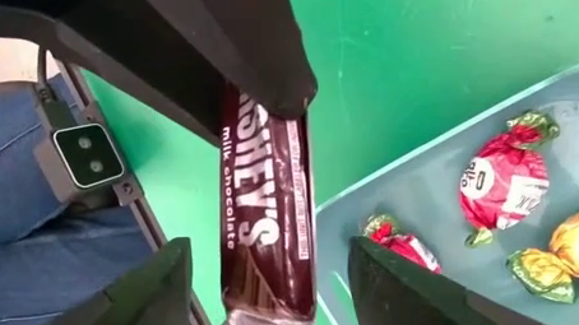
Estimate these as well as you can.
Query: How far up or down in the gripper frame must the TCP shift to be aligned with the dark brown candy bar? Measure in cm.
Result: up 1.0
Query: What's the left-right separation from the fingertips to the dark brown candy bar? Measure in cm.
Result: left 0.3
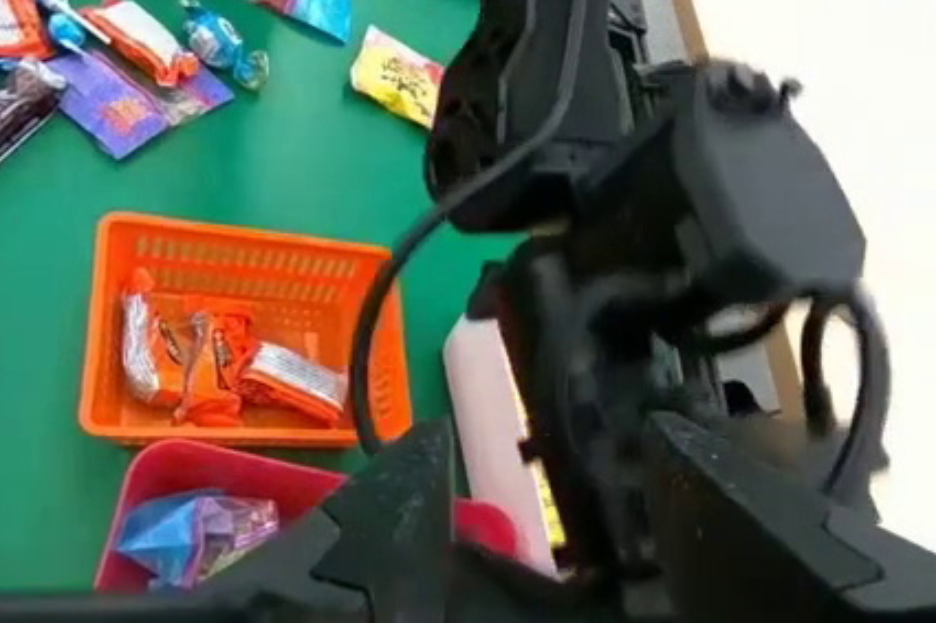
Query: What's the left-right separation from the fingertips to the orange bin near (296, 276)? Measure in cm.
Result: left 11.4
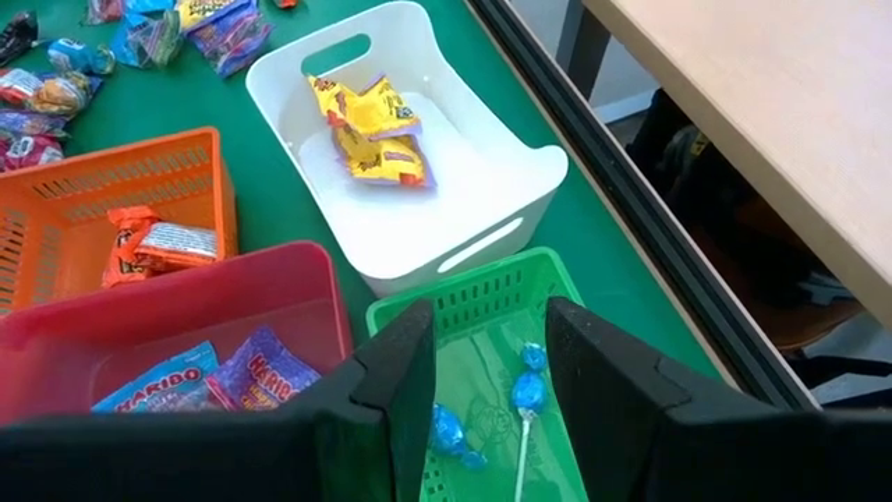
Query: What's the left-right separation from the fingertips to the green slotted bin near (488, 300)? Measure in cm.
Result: right 1.6
